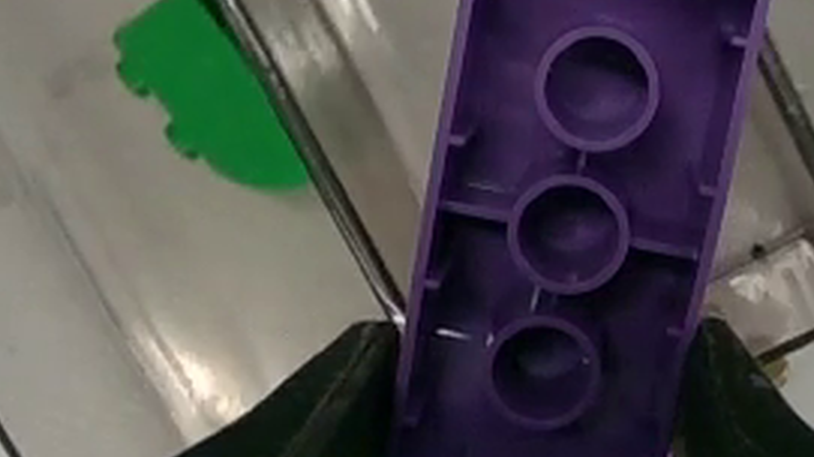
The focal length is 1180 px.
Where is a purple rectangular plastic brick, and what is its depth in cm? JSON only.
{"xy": [608, 52], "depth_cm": 13.3}
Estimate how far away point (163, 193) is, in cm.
26.8
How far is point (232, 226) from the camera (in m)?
0.27
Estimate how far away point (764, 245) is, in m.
0.27
